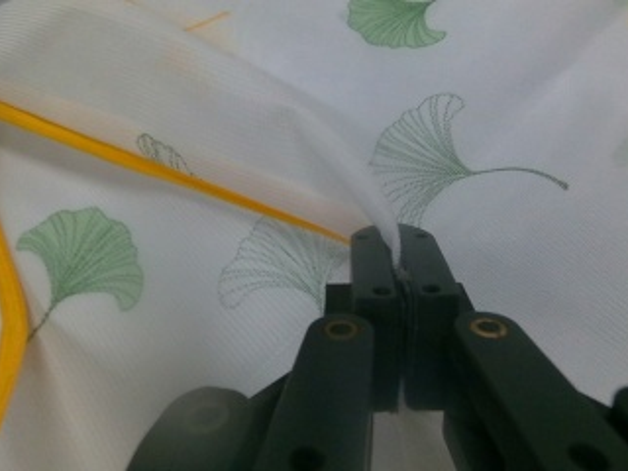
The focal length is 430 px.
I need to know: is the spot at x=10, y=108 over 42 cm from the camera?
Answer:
no
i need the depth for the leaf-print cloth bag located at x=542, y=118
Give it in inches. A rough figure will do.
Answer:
5 in
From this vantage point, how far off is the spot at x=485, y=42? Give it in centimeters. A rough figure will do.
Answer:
16 cm
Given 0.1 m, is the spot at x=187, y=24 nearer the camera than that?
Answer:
no
